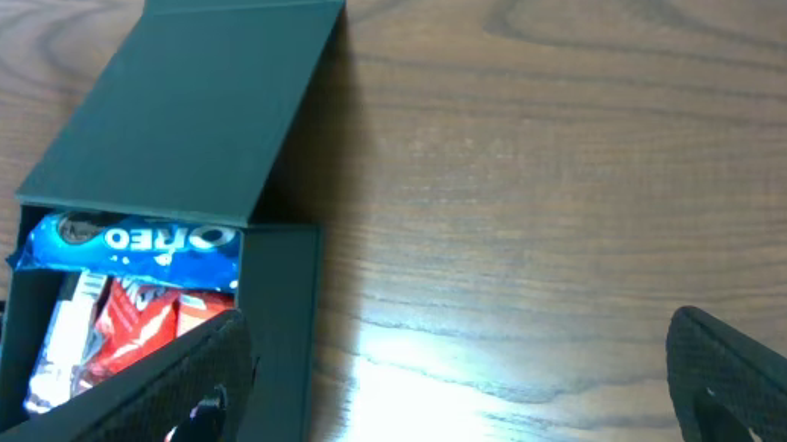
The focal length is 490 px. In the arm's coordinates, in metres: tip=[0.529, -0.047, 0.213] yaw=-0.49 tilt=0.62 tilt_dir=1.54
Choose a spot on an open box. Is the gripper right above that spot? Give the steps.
Open box: at (275, 336)
Going straight down, the gripper lands at: (561, 263)
Offset right in the image ≈ -0.174 m
Offset up in the image ≈ -0.048 m
Image right, in the arm's axes = (cos(yaw), sin(yaw)) = (cos(-0.49), sin(-0.49)) = (0.882, -0.471)
Image up, in the arm's axes = (-sin(yaw), cos(yaw)) = (0.471, 0.882)
Move = offset right * image right + offset up * image up = -0.174 * (0.882, -0.471) + (-0.048) * (0.471, 0.882) = (-0.176, 0.040) m
Target = tip + move = (0.529, -0.047) + (-0.176, 0.040) = (0.353, -0.007) m
Length of the move = sqrt((-0.176)^2 + 0.040^2) = 0.180 m
Lined up (within 0.02 m)? 0.180 >= 0.02, so no
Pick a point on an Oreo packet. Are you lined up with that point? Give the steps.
Oreo packet: at (131, 243)
Going straight down, the gripper lands at: (561, 263)
Offset right in the image ≈ -0.267 m
Offset up in the image ≈ 0.010 m
Image right, in the arm's axes = (cos(yaw), sin(yaw)) = (cos(-0.49), sin(-0.49)) = (0.882, -0.471)
Image up, in the arm's axes = (-sin(yaw), cos(yaw)) = (0.471, 0.882)
Move = offset right * image right + offset up * image up = -0.267 * (0.882, -0.471) + 0.010 * (0.471, 0.882) = (-0.231, 0.135) m
Target = tip + move = (0.529, -0.047) + (-0.231, 0.135) = (0.298, 0.088) m
Length of the move = sqrt((-0.231)^2 + 0.135^2) = 0.268 m
Lined up (within 0.02 m)? 0.268 >= 0.02, so no
